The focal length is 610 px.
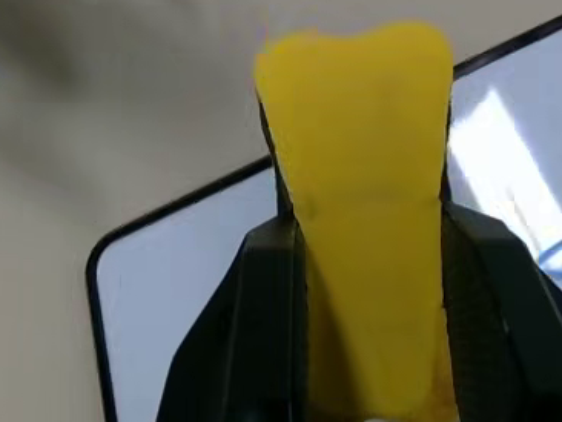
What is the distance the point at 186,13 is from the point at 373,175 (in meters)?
0.182

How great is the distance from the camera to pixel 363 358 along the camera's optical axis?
91mm

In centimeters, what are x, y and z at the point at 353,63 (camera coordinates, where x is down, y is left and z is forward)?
(-2.5, -1.2, 10.0)

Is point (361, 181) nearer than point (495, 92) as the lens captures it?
Yes

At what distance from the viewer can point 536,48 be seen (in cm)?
19.7

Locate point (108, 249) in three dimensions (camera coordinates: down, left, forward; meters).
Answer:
(0.014, 0.066, 0.236)

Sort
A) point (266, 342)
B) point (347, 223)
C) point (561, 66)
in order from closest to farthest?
point (266, 342), point (347, 223), point (561, 66)

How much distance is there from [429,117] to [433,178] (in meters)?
0.010

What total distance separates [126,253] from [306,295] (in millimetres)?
160

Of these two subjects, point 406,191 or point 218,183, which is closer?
point 406,191

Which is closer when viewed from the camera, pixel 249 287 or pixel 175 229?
pixel 249 287

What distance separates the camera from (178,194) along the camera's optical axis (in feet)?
0.769

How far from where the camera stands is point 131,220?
0.237m

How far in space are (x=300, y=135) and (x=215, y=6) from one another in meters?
0.170

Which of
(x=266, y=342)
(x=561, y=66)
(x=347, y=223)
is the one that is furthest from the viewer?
(x=561, y=66)

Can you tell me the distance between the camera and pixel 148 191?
238mm

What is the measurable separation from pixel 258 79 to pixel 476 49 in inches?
5.09

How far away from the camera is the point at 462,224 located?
0.286 ft

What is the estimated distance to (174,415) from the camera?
0.213 feet

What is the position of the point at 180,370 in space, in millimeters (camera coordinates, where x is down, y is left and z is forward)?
(18, 11, 69)

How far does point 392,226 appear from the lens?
9.3 cm

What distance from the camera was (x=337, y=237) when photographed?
0.307ft
